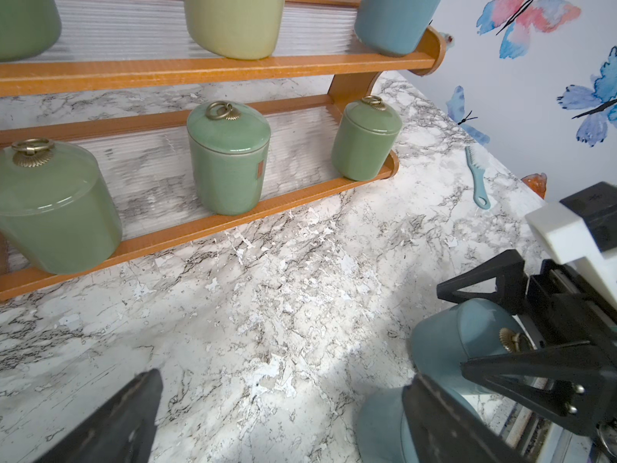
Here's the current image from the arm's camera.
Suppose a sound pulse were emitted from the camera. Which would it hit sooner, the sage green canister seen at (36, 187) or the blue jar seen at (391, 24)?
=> the sage green canister
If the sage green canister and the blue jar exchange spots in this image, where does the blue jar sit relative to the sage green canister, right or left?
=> left
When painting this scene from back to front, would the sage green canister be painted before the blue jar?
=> no
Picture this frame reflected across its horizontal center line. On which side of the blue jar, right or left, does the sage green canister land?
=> left
